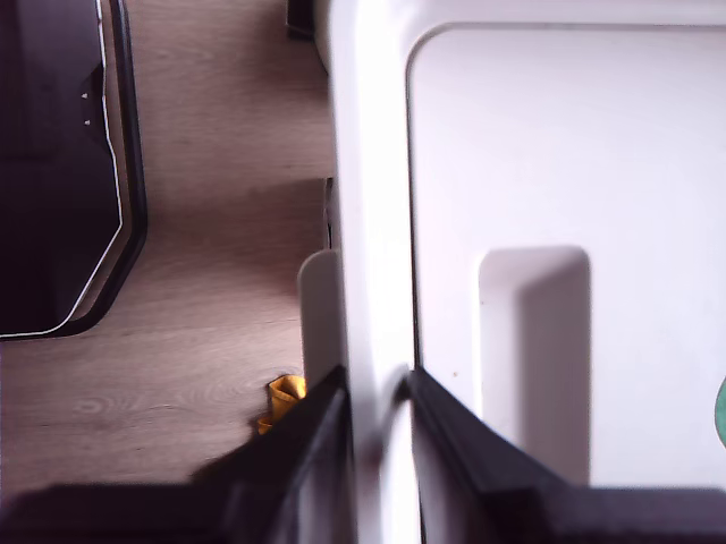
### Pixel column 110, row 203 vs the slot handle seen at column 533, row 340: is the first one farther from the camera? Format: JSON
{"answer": true}

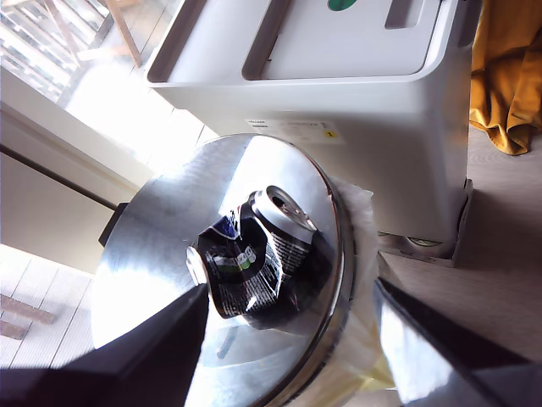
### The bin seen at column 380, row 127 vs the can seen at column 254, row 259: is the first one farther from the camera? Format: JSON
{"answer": true}

